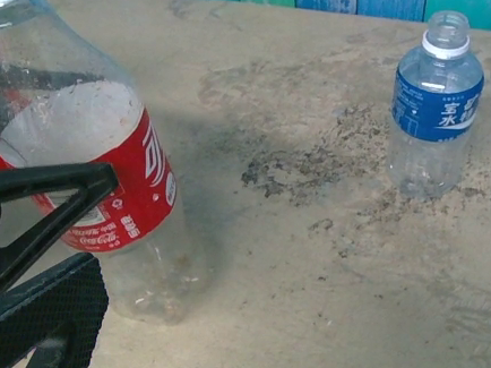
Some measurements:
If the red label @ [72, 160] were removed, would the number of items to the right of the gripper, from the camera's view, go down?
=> No.
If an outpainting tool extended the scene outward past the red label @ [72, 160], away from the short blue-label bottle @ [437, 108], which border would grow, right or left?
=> Left.
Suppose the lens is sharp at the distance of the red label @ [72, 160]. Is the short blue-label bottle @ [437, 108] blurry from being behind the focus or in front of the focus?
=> Behind the focus.
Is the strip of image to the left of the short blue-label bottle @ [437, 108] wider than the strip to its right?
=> Yes.
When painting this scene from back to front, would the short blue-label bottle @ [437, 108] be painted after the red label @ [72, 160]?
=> No.
